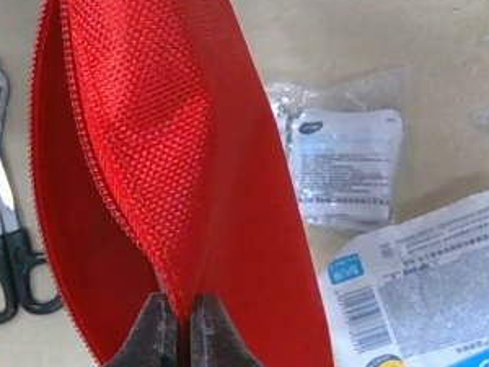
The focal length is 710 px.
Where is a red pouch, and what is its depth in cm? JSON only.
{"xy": [157, 110], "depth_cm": 13.1}
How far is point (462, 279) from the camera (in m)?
0.305
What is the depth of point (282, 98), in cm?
34.0
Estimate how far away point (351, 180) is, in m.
0.324
